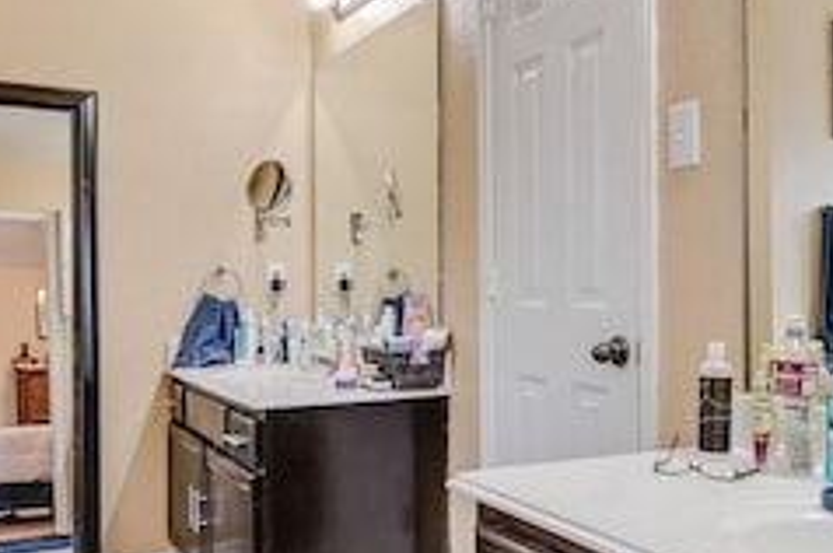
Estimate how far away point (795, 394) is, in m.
1.506
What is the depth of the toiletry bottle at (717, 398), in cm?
161.3
